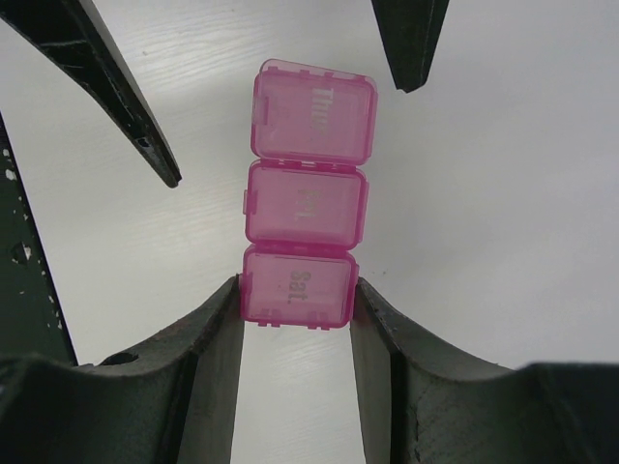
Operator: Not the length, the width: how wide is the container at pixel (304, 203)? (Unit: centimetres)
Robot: 3.9 cm.
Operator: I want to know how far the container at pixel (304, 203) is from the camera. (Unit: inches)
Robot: 5.0 in.
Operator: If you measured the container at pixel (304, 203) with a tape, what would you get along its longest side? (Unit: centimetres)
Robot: 8.6 cm.
